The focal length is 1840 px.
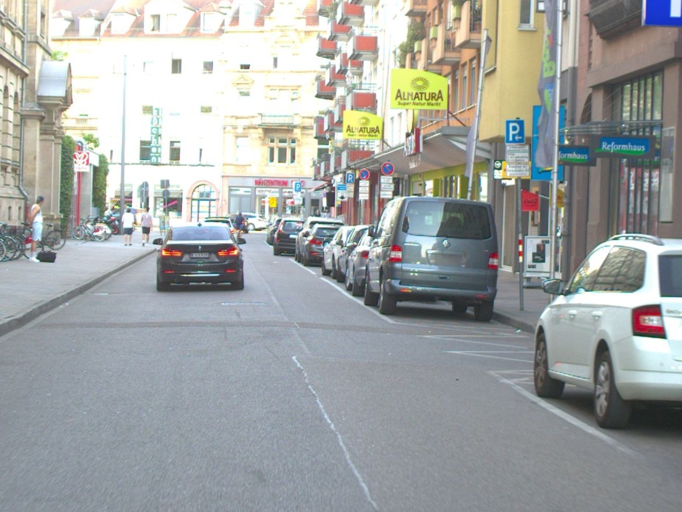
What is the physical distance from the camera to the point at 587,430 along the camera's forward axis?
13.7m

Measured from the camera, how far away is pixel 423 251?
29.8 metres

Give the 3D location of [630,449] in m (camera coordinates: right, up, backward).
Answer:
(1.98, -1.31, -12.65)

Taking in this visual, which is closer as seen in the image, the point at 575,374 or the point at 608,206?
the point at 575,374

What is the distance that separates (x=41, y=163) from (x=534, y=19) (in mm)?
31104

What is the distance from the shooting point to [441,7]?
2779 inches

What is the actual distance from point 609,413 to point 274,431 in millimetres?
2943

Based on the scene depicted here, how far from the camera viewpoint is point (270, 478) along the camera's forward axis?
416 inches

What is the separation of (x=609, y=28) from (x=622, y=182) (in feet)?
14.5

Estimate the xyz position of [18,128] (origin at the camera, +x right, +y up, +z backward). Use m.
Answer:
(-11.27, 4.44, -63.85)

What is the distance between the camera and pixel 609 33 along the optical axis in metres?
38.3

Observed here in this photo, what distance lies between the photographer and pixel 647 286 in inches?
539

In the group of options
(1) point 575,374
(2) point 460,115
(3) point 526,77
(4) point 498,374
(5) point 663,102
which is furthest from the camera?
(2) point 460,115

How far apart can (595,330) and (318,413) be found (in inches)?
98.8

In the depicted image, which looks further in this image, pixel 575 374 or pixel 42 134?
pixel 42 134

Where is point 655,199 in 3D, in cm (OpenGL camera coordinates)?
(563, 101, -3310)

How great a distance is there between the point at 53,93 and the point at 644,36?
134ft

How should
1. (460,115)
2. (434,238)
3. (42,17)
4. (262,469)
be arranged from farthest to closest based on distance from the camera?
(42,17) → (460,115) → (434,238) → (262,469)

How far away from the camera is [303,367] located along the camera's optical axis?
18012mm

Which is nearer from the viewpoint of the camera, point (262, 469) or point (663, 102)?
point (262, 469)

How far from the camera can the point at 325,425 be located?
43.3 ft

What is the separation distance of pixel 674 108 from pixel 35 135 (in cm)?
4164

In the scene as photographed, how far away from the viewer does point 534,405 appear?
15513 mm
